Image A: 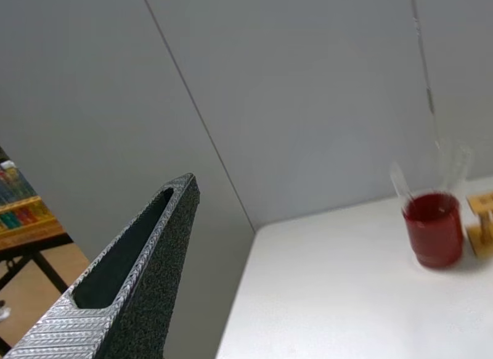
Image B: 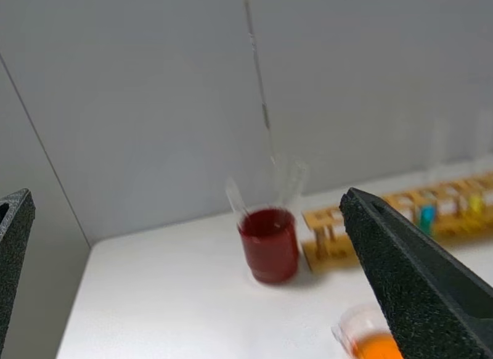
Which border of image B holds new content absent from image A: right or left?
right

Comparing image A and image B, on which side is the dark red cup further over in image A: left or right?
right

